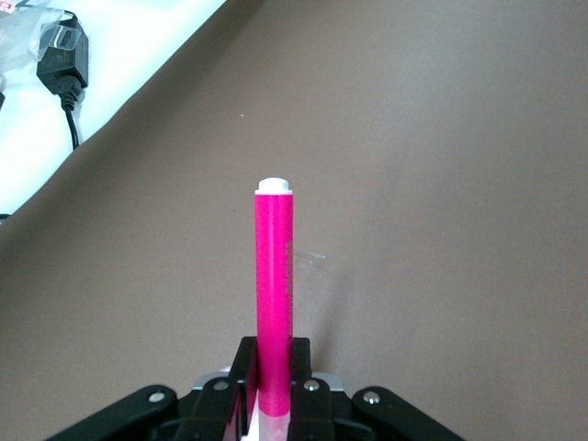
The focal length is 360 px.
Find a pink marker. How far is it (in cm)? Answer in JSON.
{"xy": [273, 295], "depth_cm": 13.8}
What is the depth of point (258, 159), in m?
0.360
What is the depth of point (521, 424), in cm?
23.4
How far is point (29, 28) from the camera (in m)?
0.443
